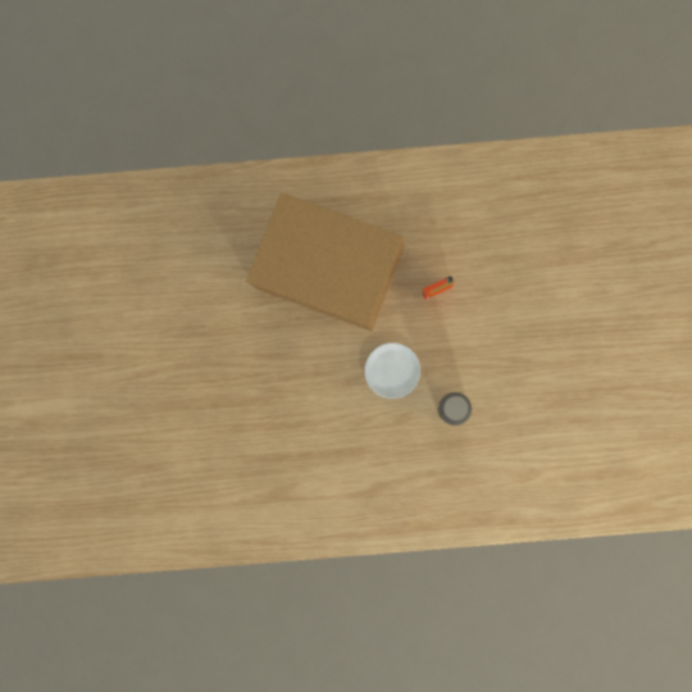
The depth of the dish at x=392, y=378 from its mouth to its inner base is 1 centimeter.
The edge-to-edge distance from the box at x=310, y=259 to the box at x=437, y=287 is 5 centimeters.
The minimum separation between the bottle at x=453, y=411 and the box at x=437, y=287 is 14 centimeters.
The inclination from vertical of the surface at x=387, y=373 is 90°.
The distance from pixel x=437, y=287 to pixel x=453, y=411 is 18 centimeters.
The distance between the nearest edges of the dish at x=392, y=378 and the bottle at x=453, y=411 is 4 centimeters.
